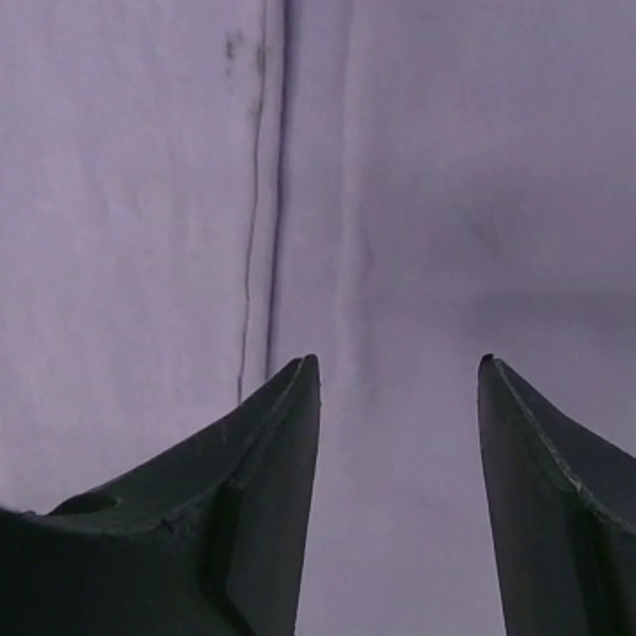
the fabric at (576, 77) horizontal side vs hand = right
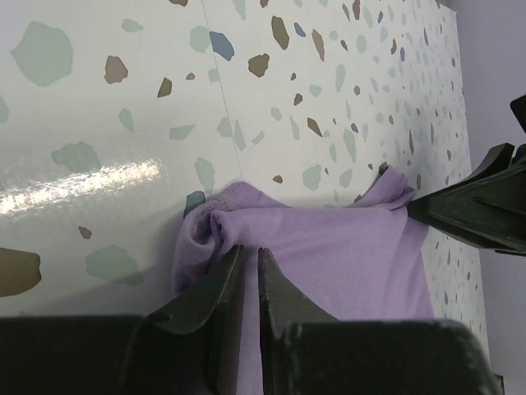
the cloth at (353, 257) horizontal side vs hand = right
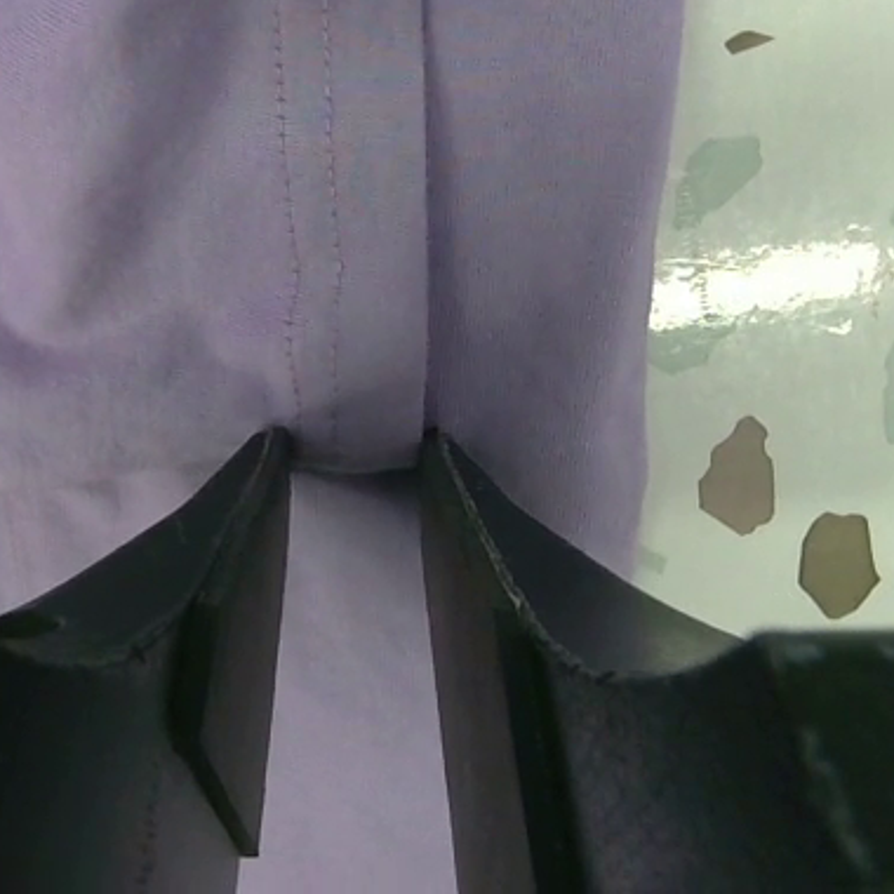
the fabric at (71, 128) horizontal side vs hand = left
